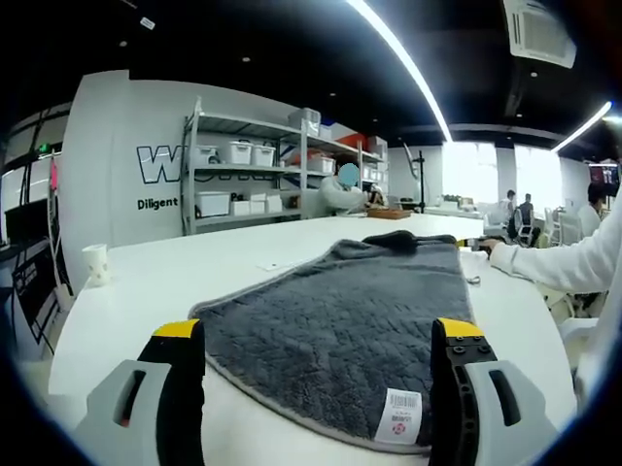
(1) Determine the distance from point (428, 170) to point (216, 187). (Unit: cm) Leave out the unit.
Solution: 612.0
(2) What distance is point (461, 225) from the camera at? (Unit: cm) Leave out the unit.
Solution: 112.4
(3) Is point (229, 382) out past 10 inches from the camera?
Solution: No
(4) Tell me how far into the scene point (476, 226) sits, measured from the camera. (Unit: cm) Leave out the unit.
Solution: 108.3
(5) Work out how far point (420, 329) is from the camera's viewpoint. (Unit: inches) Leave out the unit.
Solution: 7.9
